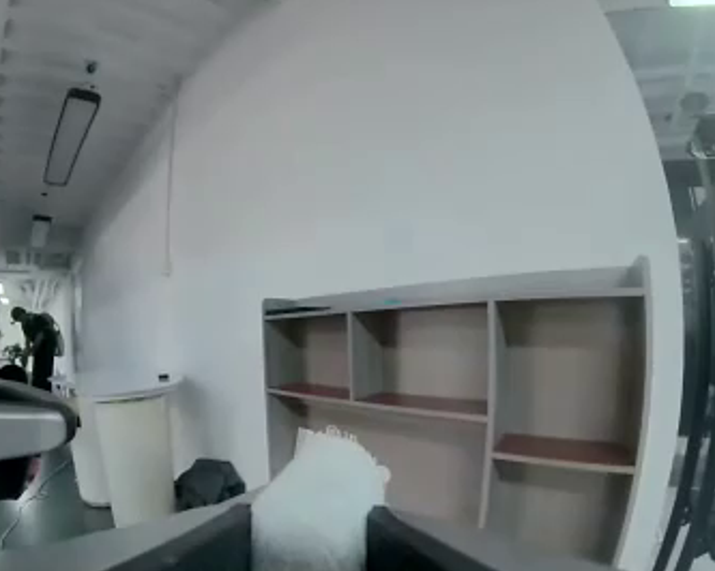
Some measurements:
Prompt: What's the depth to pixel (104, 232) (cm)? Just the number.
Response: 277.7

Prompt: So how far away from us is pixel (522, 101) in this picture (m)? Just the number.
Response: 0.689

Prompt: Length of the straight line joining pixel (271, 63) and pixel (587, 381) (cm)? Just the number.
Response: 153.7

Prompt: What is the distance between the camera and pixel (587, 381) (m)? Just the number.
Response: 0.557

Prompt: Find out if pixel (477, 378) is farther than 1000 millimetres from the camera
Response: No.

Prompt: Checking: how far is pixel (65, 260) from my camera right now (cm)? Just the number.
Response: 440.1

